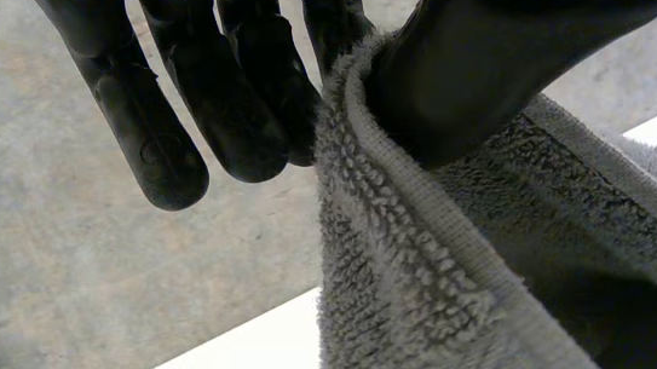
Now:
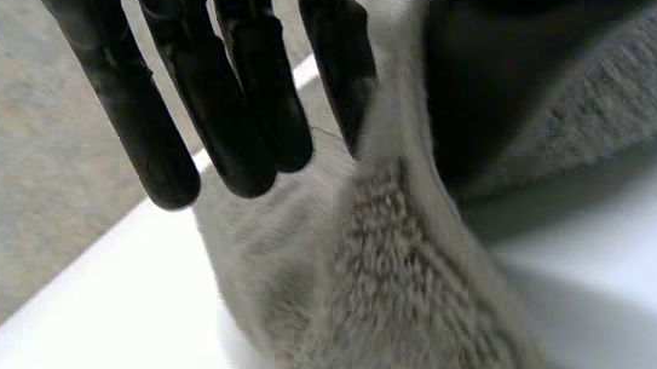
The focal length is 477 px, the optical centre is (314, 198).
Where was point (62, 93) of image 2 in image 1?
[213, 222]
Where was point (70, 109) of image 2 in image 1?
[215, 236]
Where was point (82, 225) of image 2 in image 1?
[191, 330]
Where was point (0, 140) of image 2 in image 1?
[156, 247]
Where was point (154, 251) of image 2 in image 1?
out of view
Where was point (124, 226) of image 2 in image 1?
[223, 343]
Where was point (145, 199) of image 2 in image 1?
[247, 322]
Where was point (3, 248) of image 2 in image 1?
[126, 331]
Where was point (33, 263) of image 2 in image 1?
[143, 349]
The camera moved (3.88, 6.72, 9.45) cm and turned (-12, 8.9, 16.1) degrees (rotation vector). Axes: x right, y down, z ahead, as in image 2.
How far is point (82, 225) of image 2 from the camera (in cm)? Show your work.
Same point in image 1: (191, 330)
Lens distortion: small
Corrected for the turn = (191, 330) rotated by (12, -8.9, -16.1) degrees = (145, 271)
Parallax in x = 145 - 82 = 63 px
Pixels from centre = 145 - 314 = -169 px
Depth = (focal length × move right - pixels from centre × move ahead) / parallax = (477 × 3.88 - (-169) × 9.45) / 63 = (1850.76 - (-1597.05)) / 63 = 3447.81 / 63 = 54.7 cm
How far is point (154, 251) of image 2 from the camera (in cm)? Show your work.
Same point in image 1: out of view, so can't triangulate
Depth ≈ 42.6 cm
